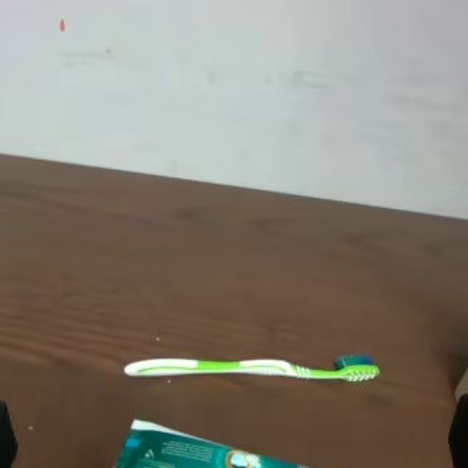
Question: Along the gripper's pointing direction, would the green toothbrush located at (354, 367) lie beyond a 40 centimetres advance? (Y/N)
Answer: N

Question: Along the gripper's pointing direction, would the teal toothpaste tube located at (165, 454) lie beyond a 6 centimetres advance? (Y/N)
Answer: Y

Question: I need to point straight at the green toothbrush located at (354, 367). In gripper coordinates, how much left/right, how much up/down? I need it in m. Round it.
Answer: right 0.10 metres and down 0.16 metres

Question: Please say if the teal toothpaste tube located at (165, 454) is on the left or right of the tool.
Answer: left

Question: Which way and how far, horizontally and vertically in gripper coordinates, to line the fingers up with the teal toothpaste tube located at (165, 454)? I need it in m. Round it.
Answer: left 0.03 metres and down 0.14 metres

